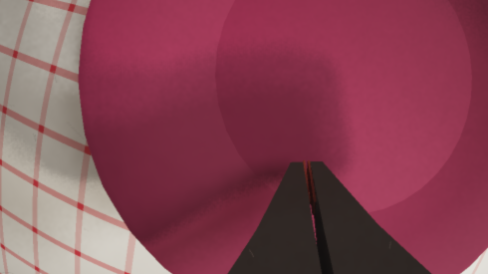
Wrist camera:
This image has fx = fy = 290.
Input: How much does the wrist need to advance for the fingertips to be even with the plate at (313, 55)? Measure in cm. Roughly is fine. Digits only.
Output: 2
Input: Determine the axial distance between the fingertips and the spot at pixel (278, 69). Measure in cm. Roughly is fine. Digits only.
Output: 2
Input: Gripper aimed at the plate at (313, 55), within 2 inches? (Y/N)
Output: Y
